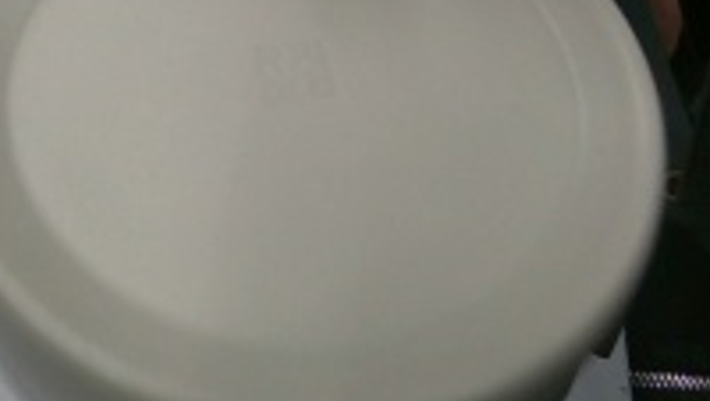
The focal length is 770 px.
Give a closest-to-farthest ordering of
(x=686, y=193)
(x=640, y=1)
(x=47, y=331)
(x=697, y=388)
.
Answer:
(x=47, y=331)
(x=686, y=193)
(x=640, y=1)
(x=697, y=388)

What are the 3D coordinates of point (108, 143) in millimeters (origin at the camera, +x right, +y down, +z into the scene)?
(-24, -6, 73)

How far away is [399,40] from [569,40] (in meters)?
0.019

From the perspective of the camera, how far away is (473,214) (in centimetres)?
7.5

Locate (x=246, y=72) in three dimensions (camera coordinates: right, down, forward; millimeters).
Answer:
(-11, -13, 79)

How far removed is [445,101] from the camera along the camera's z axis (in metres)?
0.081

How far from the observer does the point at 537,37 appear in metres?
0.086

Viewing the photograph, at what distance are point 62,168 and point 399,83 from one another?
0.035 m

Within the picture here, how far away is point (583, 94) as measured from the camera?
0.083 meters

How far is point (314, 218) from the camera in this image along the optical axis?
0.238ft

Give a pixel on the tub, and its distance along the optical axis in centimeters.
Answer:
(292, 143), 7.6 centimeters

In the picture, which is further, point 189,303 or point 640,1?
point 640,1

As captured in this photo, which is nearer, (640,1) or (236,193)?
(236,193)

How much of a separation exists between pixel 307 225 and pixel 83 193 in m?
0.021

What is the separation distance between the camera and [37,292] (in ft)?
0.211

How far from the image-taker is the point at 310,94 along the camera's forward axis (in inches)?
3.10

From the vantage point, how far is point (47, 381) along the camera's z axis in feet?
0.212

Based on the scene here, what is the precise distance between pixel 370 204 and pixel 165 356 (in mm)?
24
